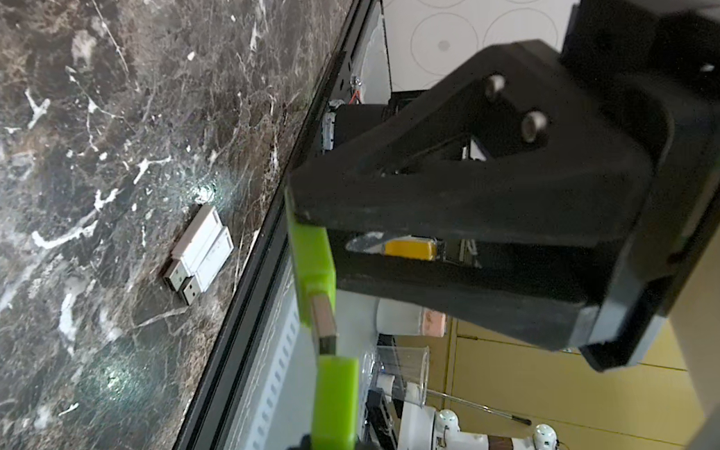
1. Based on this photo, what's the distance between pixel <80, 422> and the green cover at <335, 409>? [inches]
~7 inches
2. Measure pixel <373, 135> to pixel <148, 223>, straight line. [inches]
~6 inches
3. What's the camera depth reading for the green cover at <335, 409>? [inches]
~4 inches
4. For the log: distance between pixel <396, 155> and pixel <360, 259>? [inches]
~1 inch
